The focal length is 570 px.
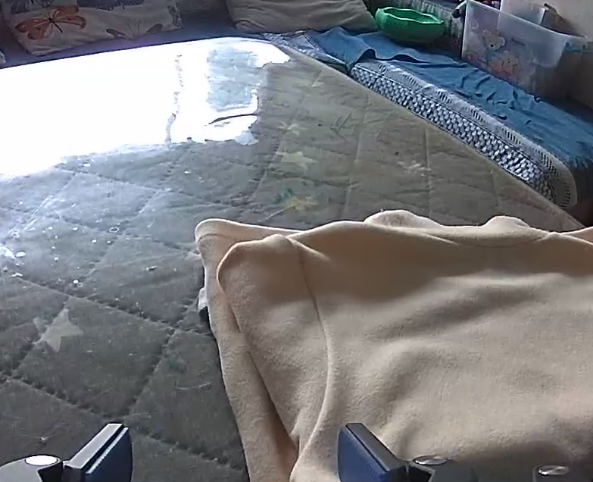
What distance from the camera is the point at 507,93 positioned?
172.6 centimetres

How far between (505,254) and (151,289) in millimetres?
178

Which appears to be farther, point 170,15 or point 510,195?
point 170,15

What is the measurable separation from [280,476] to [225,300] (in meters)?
0.08

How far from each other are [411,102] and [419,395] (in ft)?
5.01

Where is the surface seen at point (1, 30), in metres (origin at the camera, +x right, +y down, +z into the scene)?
(-0.945, -0.724, 1.587)

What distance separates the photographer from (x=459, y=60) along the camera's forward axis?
76.79 inches

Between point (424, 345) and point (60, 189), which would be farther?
point (60, 189)

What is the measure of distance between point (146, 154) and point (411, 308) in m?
0.22

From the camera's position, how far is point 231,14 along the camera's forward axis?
2.05 m

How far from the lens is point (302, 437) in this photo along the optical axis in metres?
0.16

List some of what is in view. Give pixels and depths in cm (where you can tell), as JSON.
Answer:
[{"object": "cream garment", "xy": [453, 314], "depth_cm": 23.5}, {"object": "blue sofa", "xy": [483, 109], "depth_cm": 155.6}, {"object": "clear storage box", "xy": [521, 45]}]

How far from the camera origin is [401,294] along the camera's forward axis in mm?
240

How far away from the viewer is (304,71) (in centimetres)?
56.2

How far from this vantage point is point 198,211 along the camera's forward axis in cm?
31.8

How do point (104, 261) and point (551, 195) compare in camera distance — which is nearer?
point (104, 261)

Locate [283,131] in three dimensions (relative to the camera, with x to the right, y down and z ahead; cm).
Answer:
(-0.9, -8.4, 42.7)

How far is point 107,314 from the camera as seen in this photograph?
0.23 m
